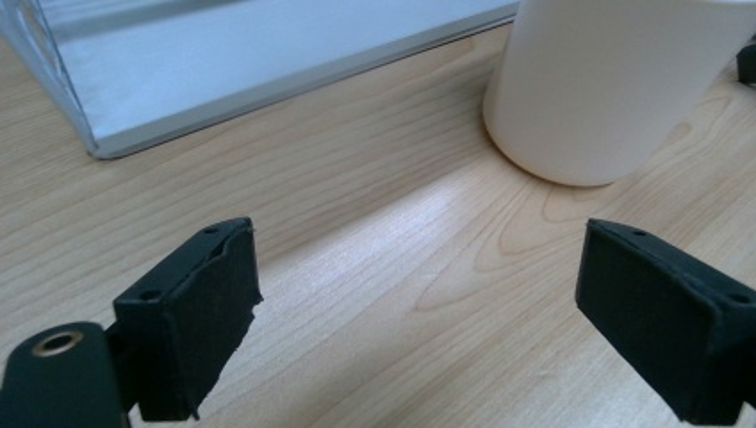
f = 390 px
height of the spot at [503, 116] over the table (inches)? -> 0.8
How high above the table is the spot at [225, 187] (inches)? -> 0.0
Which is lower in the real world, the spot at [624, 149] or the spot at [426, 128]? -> spot at [426, 128]
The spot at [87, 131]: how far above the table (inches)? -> 0.7
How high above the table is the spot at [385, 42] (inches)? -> 0.6
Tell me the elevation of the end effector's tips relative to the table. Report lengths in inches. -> 1.7
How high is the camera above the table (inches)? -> 5.5
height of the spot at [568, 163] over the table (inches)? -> 0.7
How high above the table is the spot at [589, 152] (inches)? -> 1.1
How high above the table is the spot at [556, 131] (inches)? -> 1.2
